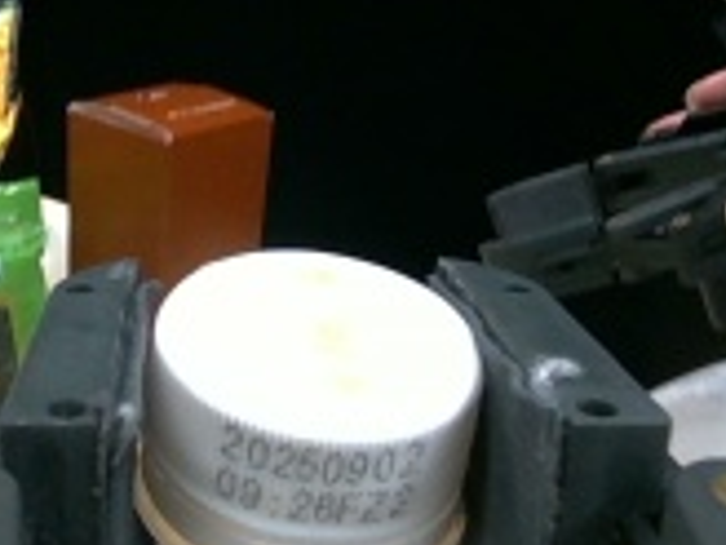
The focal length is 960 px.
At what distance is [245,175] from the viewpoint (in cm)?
34.3

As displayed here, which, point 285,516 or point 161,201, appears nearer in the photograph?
point 285,516

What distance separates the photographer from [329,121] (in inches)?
49.74

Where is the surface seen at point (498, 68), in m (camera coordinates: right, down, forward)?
(0.152, -0.238, 1.159)

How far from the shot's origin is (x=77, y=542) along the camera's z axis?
0.07 metres

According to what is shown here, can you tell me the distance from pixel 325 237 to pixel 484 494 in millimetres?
1242

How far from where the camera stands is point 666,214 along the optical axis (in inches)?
12.29

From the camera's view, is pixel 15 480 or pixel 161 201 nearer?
pixel 15 480

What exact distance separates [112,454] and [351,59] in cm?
118.3

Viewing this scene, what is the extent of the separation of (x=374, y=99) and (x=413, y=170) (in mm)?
103

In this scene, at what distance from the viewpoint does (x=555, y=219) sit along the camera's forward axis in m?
0.38

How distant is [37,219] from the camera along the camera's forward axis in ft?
1.11

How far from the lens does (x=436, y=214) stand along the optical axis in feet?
4.10

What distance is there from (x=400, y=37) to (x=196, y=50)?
29.3cm

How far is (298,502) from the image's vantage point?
0.232 feet

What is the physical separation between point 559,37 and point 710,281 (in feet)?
2.82

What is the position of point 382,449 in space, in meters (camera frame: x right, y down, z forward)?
(0.001, 0.013, 0.071)

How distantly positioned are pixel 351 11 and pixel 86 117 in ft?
3.03

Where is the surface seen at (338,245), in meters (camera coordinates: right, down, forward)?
(-0.038, -0.036, 1.321)

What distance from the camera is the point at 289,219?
1338 mm
